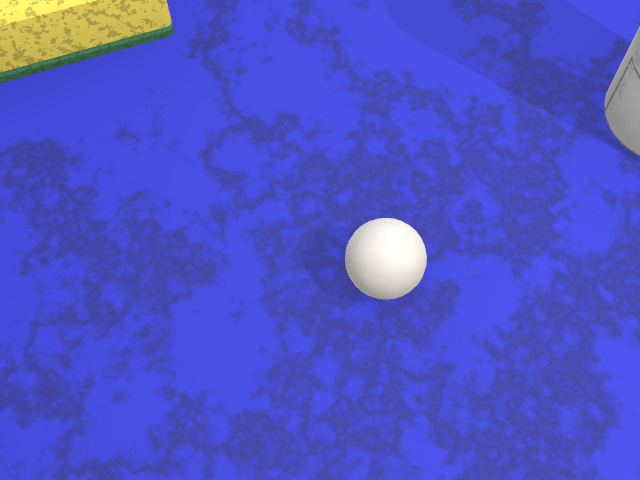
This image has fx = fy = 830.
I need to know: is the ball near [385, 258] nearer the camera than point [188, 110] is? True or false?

true

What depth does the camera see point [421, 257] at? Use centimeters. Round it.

~31 cm

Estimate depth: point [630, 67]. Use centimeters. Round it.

~34 cm

